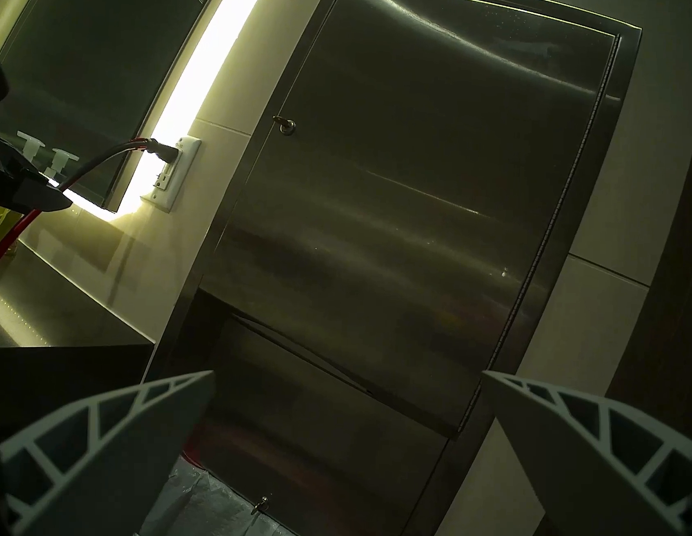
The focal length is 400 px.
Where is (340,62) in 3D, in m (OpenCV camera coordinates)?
(-0.008, -0.284, 0.532)

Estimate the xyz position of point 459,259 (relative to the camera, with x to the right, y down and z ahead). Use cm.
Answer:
(12.9, -1.0, 44.8)

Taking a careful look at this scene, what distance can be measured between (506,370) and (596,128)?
11.53 inches

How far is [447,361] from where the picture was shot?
1.447 ft

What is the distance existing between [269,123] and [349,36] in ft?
0.543

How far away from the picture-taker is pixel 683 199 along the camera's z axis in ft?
0.703

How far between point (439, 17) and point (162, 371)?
24.36 inches

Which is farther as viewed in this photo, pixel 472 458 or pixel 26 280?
pixel 26 280

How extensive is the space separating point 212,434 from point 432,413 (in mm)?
335

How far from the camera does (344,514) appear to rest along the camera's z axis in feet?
1.634

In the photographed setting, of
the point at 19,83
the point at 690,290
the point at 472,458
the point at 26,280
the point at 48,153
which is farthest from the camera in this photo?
the point at 19,83

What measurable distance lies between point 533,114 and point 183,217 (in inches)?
19.45

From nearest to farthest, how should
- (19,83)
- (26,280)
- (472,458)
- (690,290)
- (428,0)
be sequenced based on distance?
(690,290) → (472,458) → (428,0) → (26,280) → (19,83)

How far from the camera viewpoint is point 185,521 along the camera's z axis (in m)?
0.553

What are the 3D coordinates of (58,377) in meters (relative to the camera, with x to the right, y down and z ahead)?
(-0.344, 0.131, 0.435)

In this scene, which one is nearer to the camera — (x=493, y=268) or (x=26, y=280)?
(x=493, y=268)

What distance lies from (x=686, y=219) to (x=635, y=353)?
8.4 centimetres

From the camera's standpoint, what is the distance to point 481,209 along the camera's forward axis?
447 mm

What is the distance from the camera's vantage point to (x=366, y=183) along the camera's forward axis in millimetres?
495

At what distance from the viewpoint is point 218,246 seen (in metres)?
0.552

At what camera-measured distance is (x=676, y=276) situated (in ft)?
0.647

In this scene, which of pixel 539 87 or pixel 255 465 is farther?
pixel 255 465

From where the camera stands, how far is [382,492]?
18.60 inches
